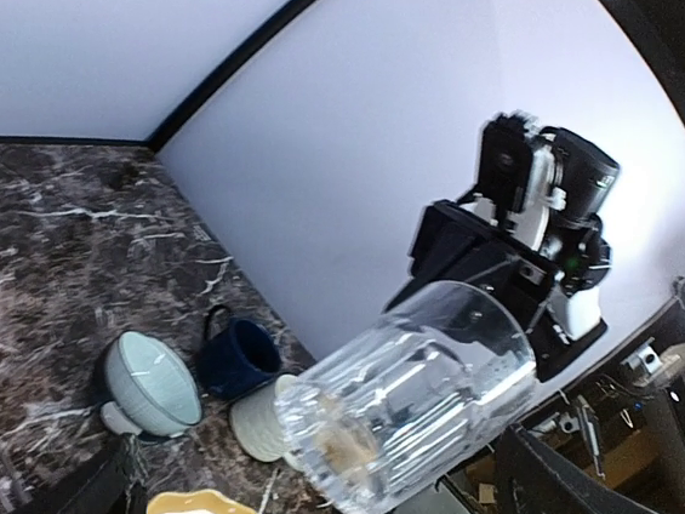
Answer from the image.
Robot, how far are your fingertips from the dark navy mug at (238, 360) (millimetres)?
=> 414 mm
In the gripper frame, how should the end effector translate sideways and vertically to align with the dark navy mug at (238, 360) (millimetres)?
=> left: 94 mm and down: 245 mm
